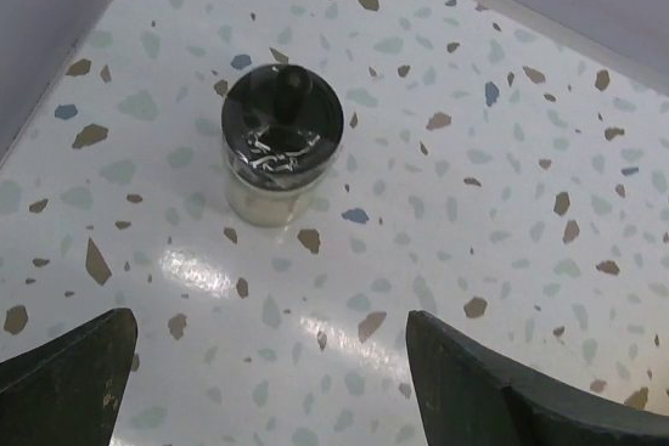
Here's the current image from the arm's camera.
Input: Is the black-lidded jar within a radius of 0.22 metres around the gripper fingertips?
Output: yes
